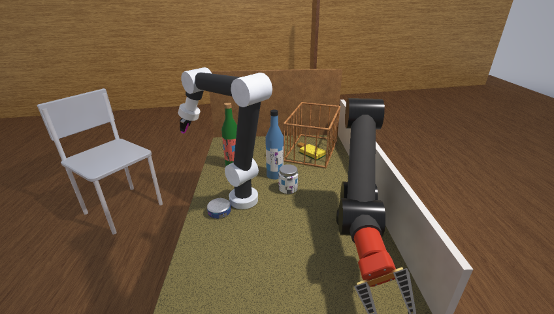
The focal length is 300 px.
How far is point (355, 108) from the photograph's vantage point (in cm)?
92.4

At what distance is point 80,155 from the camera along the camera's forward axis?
2.061 metres

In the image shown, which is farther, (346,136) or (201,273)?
(346,136)

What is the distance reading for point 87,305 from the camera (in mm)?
1570

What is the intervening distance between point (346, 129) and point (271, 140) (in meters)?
0.485

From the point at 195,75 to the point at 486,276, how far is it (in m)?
1.897

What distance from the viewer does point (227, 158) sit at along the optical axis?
4.457 feet

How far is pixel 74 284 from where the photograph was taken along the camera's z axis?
5.527ft

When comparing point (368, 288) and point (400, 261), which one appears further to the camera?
point (400, 261)

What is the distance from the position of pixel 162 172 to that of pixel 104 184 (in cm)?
48.4

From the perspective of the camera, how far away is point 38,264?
1.809 metres

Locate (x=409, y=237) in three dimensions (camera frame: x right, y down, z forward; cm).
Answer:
(38.4, 23.3, 86.4)

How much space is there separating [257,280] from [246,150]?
0.407 meters

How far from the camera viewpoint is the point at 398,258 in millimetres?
907

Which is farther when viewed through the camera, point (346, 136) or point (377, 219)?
point (346, 136)

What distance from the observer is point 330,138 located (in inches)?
53.33

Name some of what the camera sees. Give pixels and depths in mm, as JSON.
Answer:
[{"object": "bottle", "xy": [274, 147], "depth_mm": 1222}, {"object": "can", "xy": [219, 208], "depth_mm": 1072}, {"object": "sponge", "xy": [311, 152], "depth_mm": 1459}]

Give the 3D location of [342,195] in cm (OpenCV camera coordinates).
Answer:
(22.1, 13.2, 101.1)
